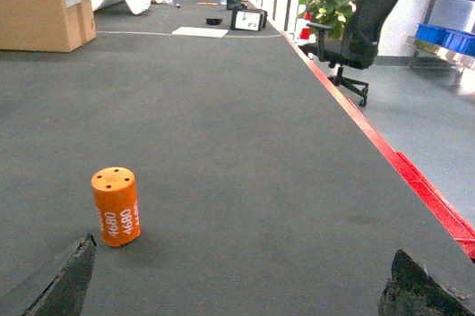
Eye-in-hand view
Estimate the orange cap at column 116, row 206's real width, not how big it looks in the image. Measure in inches.
1.7 inches

Determine the length of the orange cap at column 116, row 206. Measure in inches.
3.4 inches

closest to cam between the red strip at column 417, row 183 and the orange cap at column 116, row 206?
The orange cap

